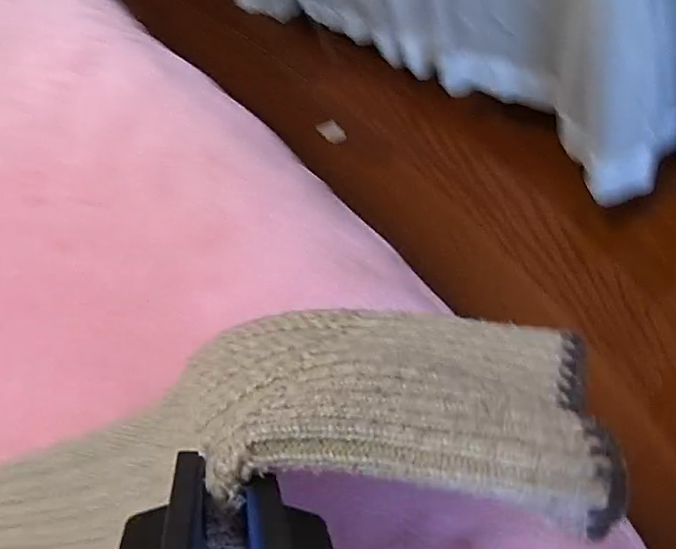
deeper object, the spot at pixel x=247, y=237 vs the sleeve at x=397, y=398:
The spot at pixel x=247, y=237
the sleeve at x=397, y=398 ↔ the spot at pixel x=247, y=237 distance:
16.7 cm
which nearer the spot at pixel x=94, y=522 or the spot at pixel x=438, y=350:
The spot at pixel x=438, y=350
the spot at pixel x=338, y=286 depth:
25.9 cm
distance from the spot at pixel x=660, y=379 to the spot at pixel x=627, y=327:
8.8 cm
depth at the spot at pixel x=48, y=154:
37.5 cm
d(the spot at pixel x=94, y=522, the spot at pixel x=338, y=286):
16.5 cm
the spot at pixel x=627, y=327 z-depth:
69.3 cm
